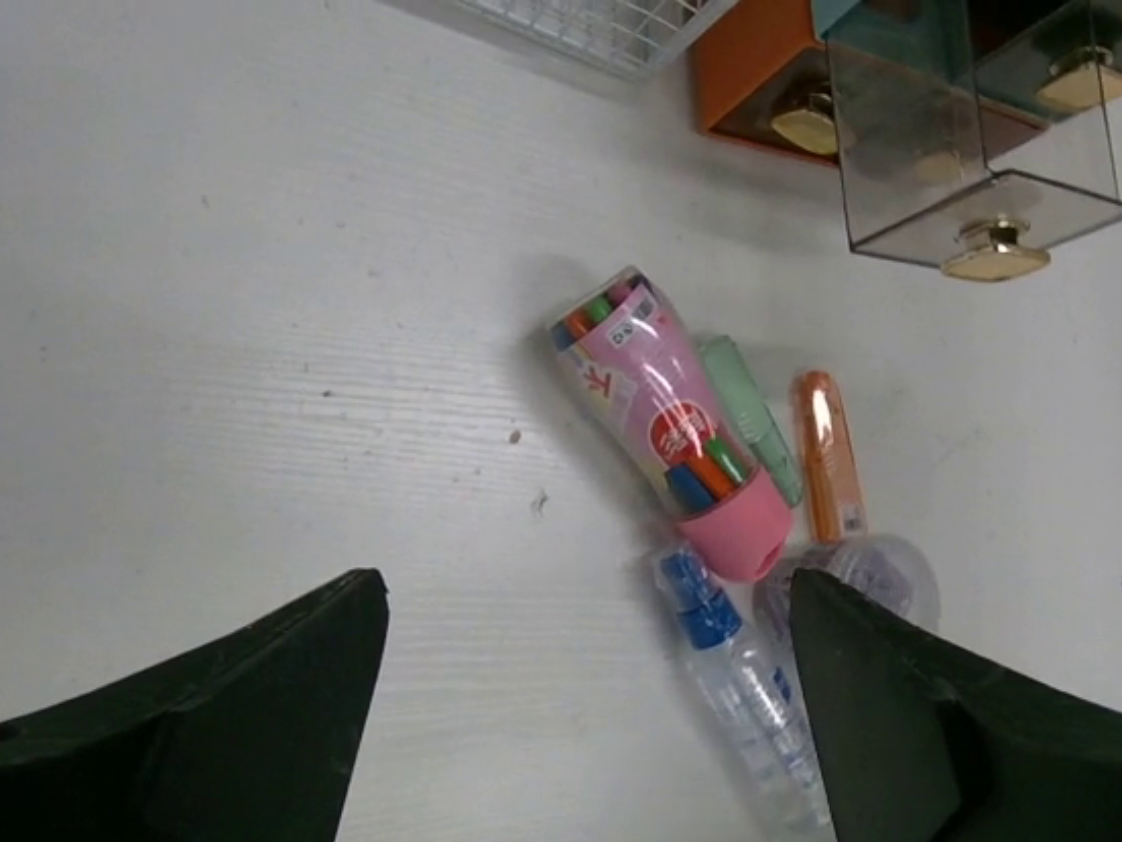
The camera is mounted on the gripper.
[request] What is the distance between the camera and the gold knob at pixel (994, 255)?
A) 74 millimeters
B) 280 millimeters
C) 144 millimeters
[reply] B)
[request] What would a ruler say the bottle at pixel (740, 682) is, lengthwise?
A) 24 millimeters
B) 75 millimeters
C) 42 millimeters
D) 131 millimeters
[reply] D)
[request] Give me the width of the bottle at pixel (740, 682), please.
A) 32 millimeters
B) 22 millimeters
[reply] A)
